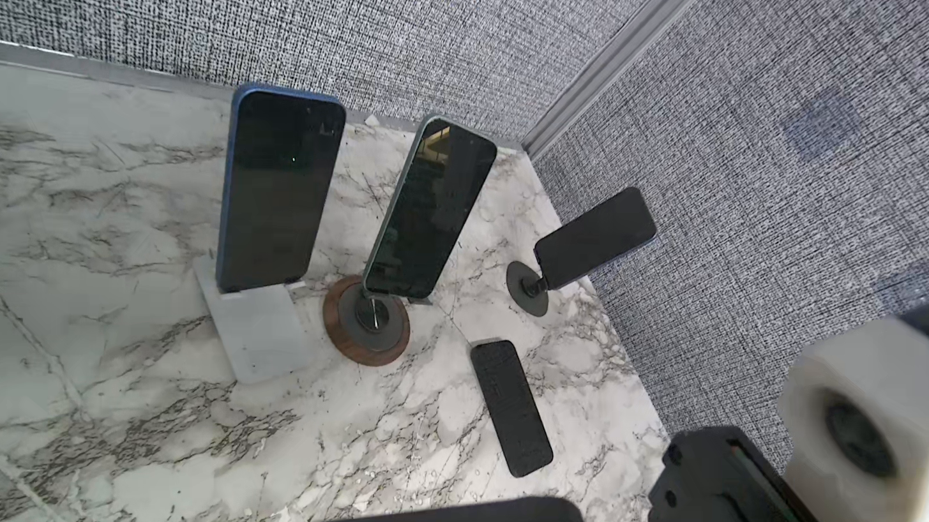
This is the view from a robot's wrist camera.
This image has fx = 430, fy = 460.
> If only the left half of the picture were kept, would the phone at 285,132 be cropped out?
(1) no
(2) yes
(1) no
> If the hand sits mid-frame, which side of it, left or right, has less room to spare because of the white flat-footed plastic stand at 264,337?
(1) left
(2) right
(1) left
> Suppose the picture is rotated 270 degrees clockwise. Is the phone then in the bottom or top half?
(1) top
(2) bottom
(2) bottom
